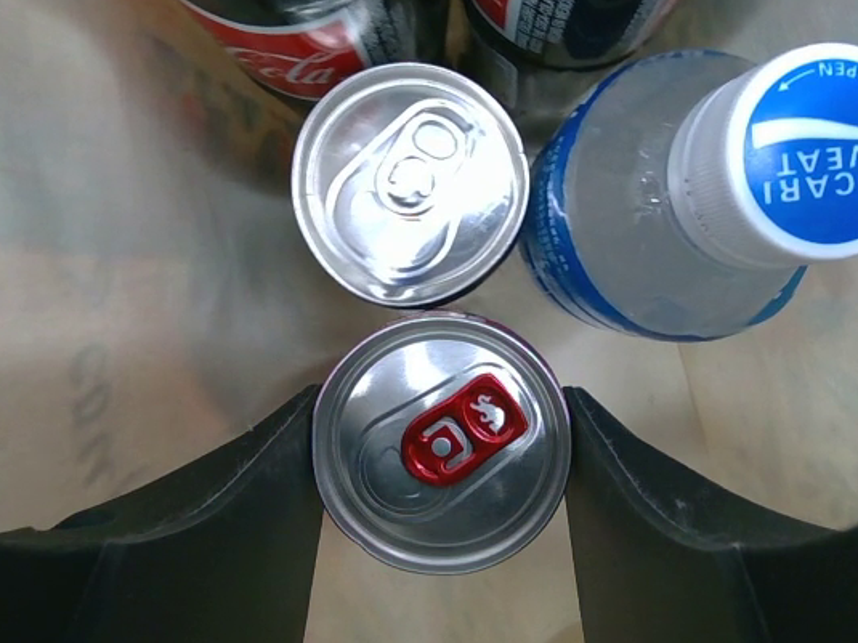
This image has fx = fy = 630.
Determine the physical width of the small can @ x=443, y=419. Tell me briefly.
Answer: Looks like 0.050m.
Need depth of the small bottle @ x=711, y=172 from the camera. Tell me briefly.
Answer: About 0.087m.
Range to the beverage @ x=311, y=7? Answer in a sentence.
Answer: The camera is 0.115m from the beverage @ x=311, y=7.
